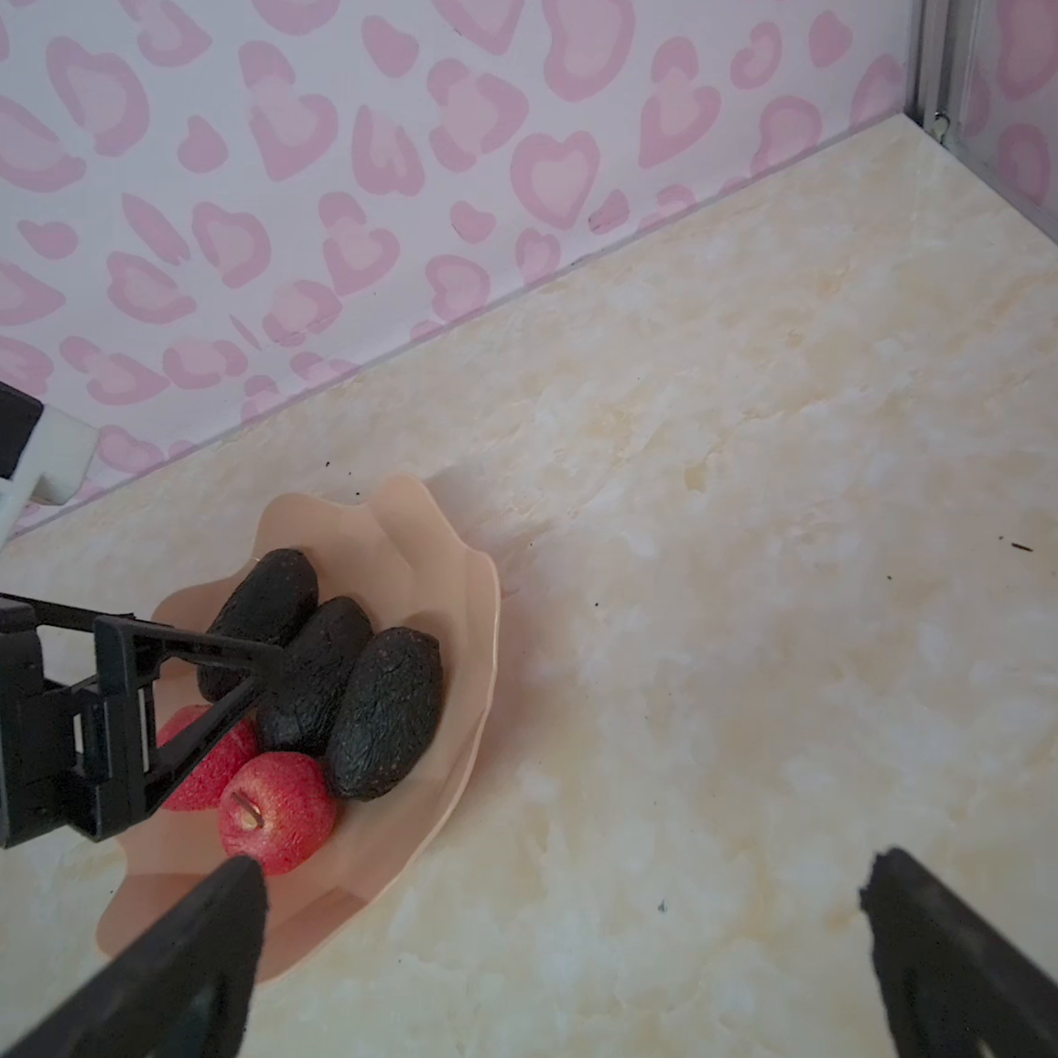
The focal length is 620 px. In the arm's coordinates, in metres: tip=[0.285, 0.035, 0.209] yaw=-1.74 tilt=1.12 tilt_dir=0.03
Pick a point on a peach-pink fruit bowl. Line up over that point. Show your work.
Peach-pink fruit bowl: at (448, 555)
Where the gripper would land: (740, 953)
Error right in the image ~ -0.129 m
Error up in the image ~ 0.183 m
Image right, in the arm's axes = (cos(yaw), sin(yaw)) = (cos(-1.74), sin(-1.74)) = (-0.168, -0.986)
Image up, in the arm's axes = (-sin(yaw), cos(yaw)) = (0.986, -0.168)
Move = error right * image right + error up * image up = -0.129 * (-0.168, -0.986) + 0.183 * (0.986, -0.168) = (0.202, 0.096) m
Target = tip + move = (0.285, 0.035) + (0.202, 0.096) = (0.487, 0.131) m
Length of the move = sqrt(0.202**2 + 0.096**2) = 0.224 m
Lined up before the move (within 0.02 m)? 0.224 >= 0.02, so no
